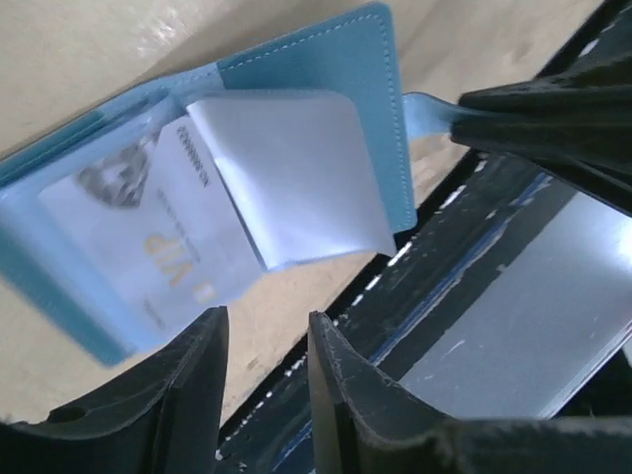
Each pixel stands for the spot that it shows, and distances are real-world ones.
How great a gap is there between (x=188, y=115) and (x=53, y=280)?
0.078 m

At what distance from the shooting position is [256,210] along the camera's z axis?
187 millimetres

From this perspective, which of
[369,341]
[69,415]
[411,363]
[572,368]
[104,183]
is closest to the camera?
[69,415]

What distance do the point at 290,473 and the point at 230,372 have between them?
0.451 feet

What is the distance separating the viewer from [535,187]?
1.062 feet

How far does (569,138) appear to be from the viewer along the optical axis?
0.490ft

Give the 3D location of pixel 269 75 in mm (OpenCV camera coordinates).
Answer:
(-16, -54, 160)

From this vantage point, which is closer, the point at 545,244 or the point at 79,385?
the point at 79,385

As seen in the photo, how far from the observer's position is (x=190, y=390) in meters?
0.090

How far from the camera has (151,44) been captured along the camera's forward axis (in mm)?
151

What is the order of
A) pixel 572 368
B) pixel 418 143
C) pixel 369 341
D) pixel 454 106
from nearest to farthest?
pixel 454 106
pixel 418 143
pixel 369 341
pixel 572 368

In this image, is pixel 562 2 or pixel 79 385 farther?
pixel 562 2

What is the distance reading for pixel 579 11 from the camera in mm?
264

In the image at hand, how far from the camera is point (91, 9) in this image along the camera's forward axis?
0.448 feet

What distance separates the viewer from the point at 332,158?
0.562 feet

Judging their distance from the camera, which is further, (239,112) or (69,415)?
(239,112)

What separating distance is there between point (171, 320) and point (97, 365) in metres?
0.043

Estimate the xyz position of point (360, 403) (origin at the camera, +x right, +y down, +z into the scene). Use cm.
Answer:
(0.7, 2.7, 7.8)

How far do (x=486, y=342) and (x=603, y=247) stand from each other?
0.147m

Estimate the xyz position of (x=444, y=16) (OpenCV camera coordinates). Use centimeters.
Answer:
(5.6, -9.7, 21.3)

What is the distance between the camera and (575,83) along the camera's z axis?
0.149 meters

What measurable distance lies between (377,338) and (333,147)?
18.3 centimetres

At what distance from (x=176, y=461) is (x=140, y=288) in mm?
114
